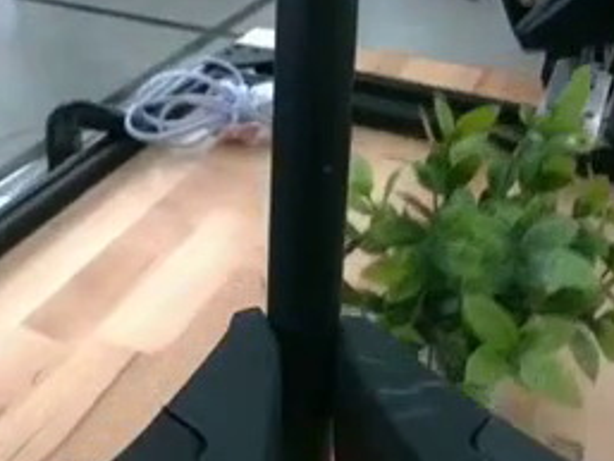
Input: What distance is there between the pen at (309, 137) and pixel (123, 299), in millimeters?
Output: 393 mm
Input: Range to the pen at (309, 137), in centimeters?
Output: 9.4 cm
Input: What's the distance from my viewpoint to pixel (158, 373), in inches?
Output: 16.4 in
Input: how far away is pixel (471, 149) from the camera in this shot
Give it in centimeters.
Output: 36.5 cm
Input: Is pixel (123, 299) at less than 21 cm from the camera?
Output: nope
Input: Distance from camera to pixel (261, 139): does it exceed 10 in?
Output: yep
